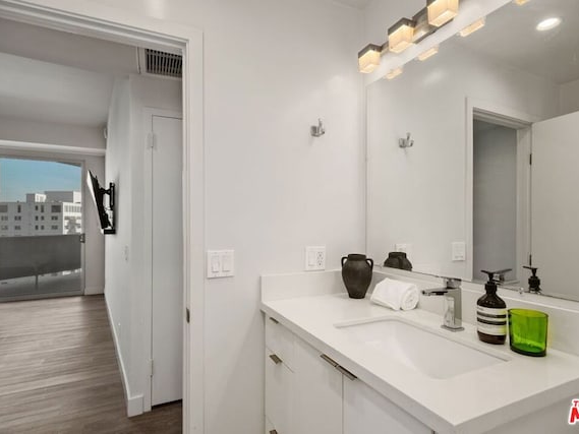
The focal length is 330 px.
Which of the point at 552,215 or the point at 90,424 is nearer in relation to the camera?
the point at 552,215

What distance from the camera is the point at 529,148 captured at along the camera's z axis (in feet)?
3.80

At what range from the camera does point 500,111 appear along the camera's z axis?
128 centimetres

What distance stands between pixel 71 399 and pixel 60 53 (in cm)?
247

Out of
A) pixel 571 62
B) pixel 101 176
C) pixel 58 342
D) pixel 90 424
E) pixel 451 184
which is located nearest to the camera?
pixel 571 62

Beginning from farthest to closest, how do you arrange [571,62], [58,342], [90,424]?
[58,342] > [90,424] > [571,62]

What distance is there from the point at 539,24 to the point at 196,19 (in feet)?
4.45

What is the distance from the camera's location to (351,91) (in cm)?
188

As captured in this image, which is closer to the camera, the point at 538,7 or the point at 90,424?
the point at 538,7

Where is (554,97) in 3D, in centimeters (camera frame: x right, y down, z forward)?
(87, -39, 107)

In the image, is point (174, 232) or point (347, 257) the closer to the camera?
point (347, 257)

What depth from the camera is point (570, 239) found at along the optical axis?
3.38ft

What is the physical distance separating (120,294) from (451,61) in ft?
10.5

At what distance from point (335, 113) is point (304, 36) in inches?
17.0

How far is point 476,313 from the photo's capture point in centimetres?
116

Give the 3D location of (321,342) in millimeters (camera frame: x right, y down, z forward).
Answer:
(106, 421, 1101)

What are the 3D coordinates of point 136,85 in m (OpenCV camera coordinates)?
(-1.08, -0.93, 2.32)

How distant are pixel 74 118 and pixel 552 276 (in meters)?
5.78

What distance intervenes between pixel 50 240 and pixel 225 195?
5.79 m

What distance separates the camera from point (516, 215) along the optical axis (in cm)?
120

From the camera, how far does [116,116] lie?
3393mm

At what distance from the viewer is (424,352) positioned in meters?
1.23

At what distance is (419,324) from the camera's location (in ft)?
4.21
